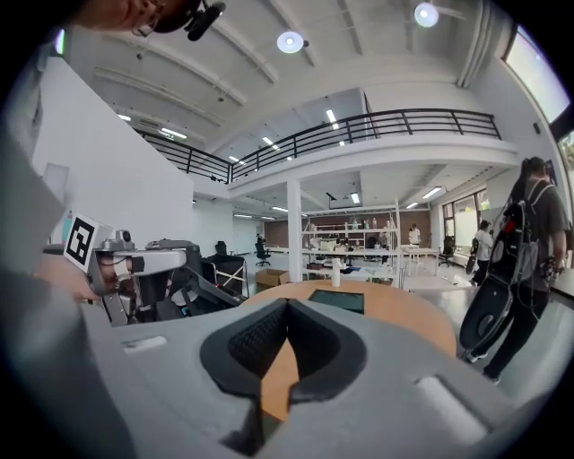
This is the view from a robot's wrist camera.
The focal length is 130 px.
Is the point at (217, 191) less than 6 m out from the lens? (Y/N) Y
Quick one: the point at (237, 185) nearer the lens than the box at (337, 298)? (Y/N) N
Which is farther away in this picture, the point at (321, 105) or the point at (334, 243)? Farther: the point at (321, 105)
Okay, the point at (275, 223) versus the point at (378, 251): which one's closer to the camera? the point at (378, 251)
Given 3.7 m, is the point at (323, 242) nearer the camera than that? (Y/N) Y
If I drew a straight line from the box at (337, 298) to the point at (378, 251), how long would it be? roughly 2.4 m
